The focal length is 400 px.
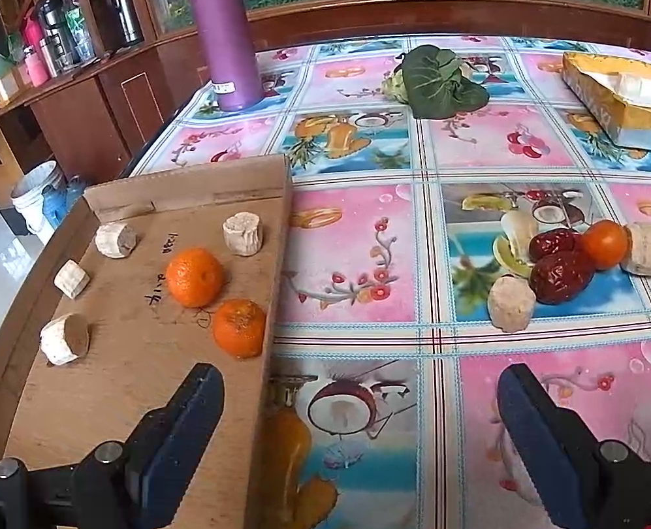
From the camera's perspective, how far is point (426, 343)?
0.21m

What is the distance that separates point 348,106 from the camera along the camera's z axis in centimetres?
42.2

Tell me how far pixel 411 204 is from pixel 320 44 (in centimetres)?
41.5

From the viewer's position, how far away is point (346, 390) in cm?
19.7

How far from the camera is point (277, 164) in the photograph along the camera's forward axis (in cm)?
29.2

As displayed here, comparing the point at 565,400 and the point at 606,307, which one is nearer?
the point at 565,400

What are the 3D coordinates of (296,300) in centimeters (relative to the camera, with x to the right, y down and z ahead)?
(-1.8, 2.2, 24.5)

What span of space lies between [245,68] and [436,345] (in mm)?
402

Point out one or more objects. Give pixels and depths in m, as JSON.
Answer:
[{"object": "cardboard tray", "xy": [155, 393], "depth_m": 0.207}, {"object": "purple flask", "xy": [223, 27], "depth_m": 0.399}]

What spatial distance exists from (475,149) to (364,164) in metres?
0.10

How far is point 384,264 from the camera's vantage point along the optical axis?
0.25 meters

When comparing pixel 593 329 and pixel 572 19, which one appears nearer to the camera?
pixel 593 329

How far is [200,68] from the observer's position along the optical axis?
126.3 cm

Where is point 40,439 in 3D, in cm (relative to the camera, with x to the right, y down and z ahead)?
(-18.5, 11.1, 19.2)

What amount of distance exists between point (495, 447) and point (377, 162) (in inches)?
9.62

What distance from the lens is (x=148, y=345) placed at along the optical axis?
0.758 feet

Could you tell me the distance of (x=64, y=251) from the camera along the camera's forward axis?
29.2 cm

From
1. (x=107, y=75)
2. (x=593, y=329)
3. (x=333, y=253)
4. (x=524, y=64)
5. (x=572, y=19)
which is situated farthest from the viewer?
(x=107, y=75)
